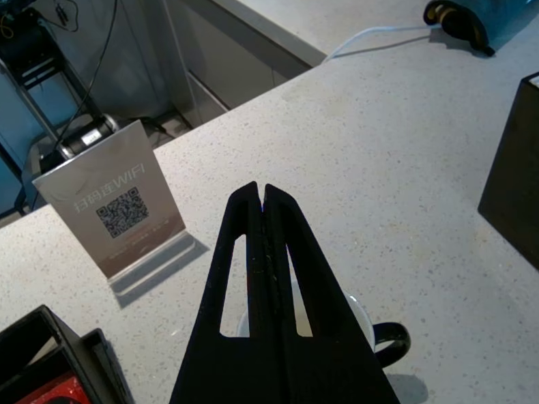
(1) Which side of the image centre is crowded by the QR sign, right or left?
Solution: left
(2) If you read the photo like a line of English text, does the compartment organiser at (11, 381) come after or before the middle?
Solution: before
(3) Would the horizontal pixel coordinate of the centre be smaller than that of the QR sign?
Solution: no
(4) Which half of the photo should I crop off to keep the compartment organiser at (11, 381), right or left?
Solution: right
